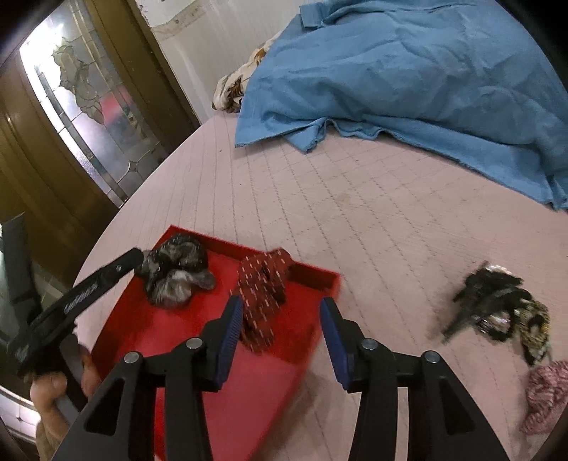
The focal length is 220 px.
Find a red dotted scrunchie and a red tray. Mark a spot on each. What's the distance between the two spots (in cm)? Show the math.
Red dotted scrunchie: pixel (264, 295), depth ≈ 15.3 cm
Red tray: pixel (227, 396), depth ≈ 16.2 cm
Offset in the image plane ≈ 11.2 cm
Depth offset = 16.2 - 15.3 = 0.9 cm
Straight-line distance = √(offset in the image plane² + depth offset²) = √(11.2² + 0.9²) = 11.2 cm
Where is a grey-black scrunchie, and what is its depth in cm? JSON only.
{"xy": [175, 272], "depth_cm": 22.1}
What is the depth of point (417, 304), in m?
0.170
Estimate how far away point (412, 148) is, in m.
0.302
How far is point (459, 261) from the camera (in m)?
0.176
